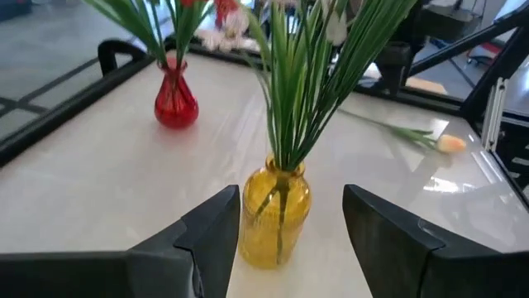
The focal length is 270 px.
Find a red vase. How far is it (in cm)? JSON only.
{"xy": [175, 103], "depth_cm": 41.4}
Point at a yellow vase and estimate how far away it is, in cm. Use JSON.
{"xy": [265, 230], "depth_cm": 24.2}
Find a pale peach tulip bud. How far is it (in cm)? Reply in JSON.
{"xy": [450, 144], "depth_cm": 49.1}
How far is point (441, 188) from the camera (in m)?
0.432
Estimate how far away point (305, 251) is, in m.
0.312
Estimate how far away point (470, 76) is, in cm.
350.6
